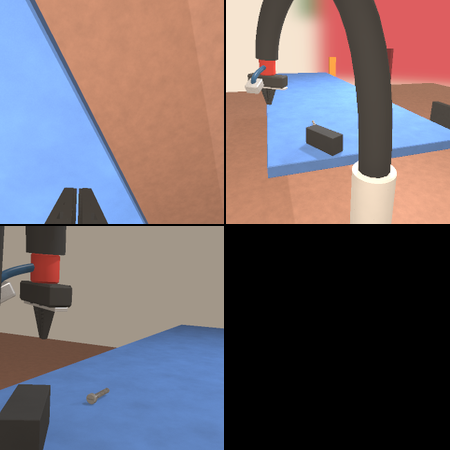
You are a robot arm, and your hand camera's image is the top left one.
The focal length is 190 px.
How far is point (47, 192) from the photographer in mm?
180

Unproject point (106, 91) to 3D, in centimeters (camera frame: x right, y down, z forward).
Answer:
(-3.5, -10.5, 95.8)

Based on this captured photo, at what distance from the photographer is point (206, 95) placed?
3.554ft

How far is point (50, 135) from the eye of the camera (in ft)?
0.499

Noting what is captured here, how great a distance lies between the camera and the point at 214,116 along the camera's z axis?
3.793 feet

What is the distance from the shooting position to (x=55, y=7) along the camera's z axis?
755 mm

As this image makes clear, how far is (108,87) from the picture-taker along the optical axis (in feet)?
3.120

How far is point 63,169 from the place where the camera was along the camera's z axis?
0.171 m

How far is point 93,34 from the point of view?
2.724 ft

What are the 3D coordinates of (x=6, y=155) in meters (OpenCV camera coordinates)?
(-0.093, 0.038, 0.152)

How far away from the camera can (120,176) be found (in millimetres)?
190
